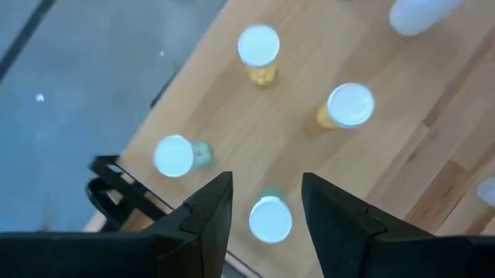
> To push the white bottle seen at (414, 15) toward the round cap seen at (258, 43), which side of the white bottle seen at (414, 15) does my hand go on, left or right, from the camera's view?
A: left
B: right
B
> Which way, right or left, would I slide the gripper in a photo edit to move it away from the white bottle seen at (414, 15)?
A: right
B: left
B
